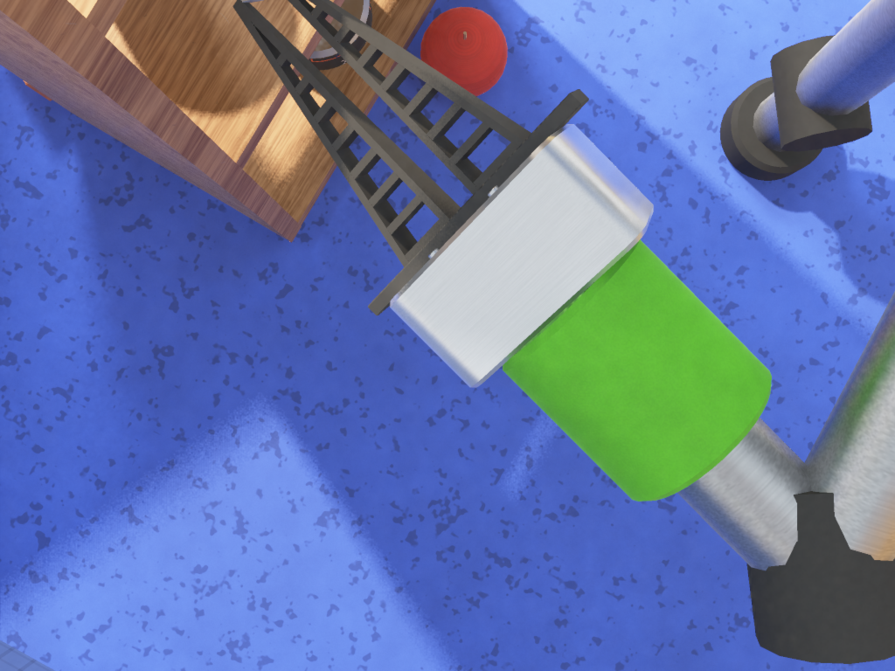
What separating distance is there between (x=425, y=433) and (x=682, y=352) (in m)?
0.407

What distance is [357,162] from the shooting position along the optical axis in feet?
1.171

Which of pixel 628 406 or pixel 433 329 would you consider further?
pixel 433 329

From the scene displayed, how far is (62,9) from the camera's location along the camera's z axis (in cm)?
26.9

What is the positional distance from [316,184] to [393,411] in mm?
192

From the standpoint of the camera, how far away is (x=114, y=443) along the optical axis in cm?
69.8

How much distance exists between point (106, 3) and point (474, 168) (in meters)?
0.143

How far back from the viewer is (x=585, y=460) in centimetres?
69.9

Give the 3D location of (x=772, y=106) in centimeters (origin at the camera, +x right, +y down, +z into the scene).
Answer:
(23.7, -16.8, 63.5)

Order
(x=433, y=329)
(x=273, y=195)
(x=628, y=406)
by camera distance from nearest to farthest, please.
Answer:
(x=628, y=406) → (x=433, y=329) → (x=273, y=195)

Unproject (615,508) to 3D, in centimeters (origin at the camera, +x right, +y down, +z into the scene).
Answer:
(13.5, 13.9, 69.7)

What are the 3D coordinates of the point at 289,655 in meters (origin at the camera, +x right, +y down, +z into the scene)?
(-0.126, 0.256, 0.693)

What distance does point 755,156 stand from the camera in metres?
0.672

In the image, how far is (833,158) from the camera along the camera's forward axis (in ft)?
2.321

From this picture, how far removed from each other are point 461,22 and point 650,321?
0.412 metres

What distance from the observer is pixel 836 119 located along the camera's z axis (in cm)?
57.4

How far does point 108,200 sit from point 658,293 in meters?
0.533

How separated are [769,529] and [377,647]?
0.441 metres

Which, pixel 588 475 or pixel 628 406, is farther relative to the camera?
pixel 588 475

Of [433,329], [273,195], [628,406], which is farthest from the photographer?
[273,195]

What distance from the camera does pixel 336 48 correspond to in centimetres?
33.4

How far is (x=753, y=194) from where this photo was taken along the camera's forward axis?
706 mm
